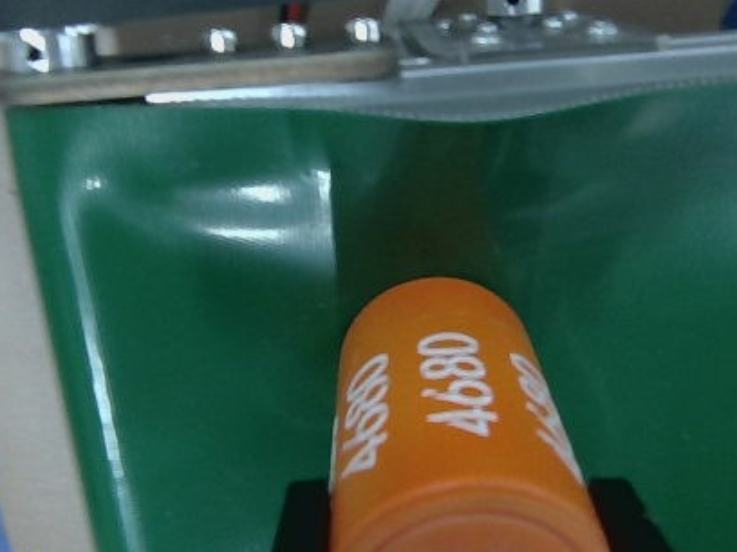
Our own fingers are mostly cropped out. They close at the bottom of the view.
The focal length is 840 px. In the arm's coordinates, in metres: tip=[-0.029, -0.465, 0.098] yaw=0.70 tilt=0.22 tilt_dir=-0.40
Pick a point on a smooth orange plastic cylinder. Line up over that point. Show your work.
Smooth orange plastic cylinder: pixel (468, 549)
Where the gripper would land: (430, 428)
Gap right in the image ≈ -0.003 m
Gap up in the image ≈ 0.021 m (as if seen from straight overhead; perspective puts the point's pixel below the landing spot)
Image right, in the arm's axes = (cos(yaw), sin(yaw)) = (cos(0.70), sin(0.70)) = (0.765, 0.644)
Image up, in the arm's axes = (-sin(yaw), cos(yaw)) = (-0.644, 0.765)
Move = gap right × image right + gap up × image up = -0.003 × (0.765, 0.644) + 0.021 × (-0.644, 0.765) = (-0.016, 0.014) m
Target = tip + move = (-0.029, -0.465) + (-0.016, 0.014) = (-0.045, -0.451) m
Length of the move = √((-0.016)² + 0.014²) = 0.021 m
Lined up already (within 0.02 m)? 0.021 ≥ 0.02, so no
